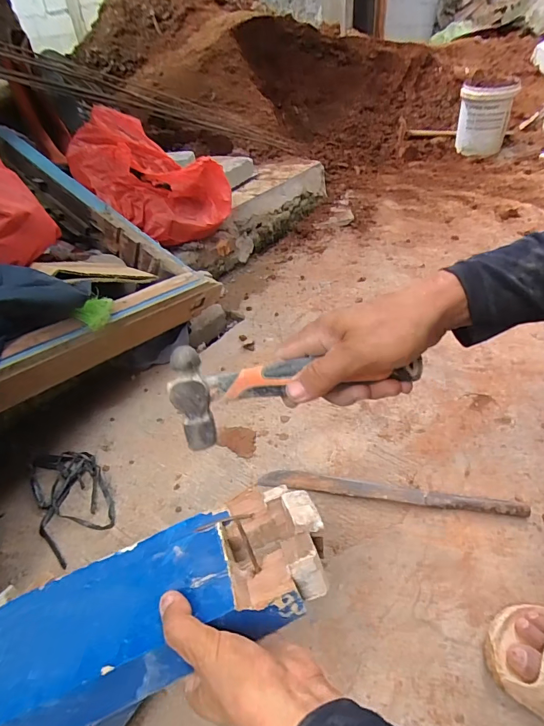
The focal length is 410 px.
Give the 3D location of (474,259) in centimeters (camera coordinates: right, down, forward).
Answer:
(15.2, -7.7, 30.4)

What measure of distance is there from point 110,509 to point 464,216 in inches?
71.59

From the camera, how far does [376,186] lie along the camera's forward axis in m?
2.29

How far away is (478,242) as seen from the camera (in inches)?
62.12

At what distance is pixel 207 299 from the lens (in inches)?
40.07

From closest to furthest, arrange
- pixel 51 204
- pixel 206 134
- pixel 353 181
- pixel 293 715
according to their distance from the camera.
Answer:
1. pixel 293 715
2. pixel 51 204
3. pixel 206 134
4. pixel 353 181

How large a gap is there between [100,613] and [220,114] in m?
2.19

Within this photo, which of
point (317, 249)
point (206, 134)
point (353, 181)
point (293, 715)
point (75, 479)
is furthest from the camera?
point (353, 181)

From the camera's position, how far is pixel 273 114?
220.5 centimetres

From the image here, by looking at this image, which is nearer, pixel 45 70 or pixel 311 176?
pixel 45 70

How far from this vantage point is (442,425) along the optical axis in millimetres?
794

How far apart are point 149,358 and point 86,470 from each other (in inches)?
12.79

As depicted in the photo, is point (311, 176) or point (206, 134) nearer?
point (311, 176)

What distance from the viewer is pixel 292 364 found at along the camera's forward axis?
0.34 m

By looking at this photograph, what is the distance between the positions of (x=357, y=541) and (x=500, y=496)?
252 mm

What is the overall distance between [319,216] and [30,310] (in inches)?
54.62

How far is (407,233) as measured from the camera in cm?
166.9

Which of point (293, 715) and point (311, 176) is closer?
point (293, 715)

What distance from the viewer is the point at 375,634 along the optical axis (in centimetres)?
52.2

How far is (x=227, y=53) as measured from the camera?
2200mm

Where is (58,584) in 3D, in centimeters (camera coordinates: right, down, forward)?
(-22.6, 23.5, 43.1)

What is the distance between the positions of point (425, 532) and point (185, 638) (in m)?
0.44

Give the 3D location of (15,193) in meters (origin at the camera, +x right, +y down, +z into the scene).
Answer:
(-0.510, -0.336, 0.809)
